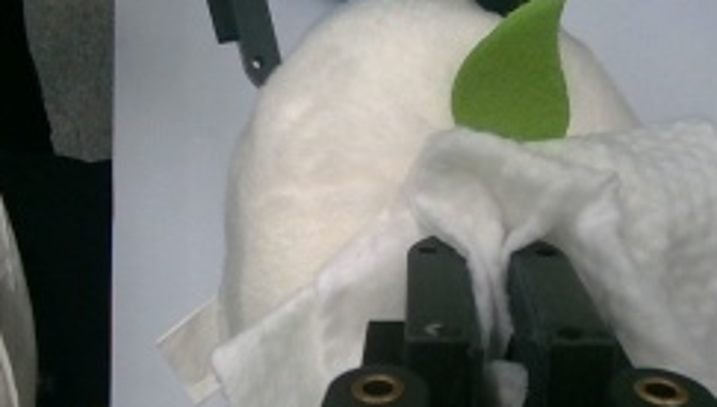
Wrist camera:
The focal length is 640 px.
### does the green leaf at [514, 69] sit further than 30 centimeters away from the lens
Nope

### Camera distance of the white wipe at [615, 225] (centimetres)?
Approximately 10 centimeters

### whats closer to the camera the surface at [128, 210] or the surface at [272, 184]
The surface at [272, 184]

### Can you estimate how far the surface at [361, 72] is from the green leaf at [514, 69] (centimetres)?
Approximately 3 centimeters

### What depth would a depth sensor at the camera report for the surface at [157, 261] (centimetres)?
Approximately 34 centimeters

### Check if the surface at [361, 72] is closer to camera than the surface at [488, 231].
Nope

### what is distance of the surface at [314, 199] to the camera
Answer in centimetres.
Approximately 13 centimeters

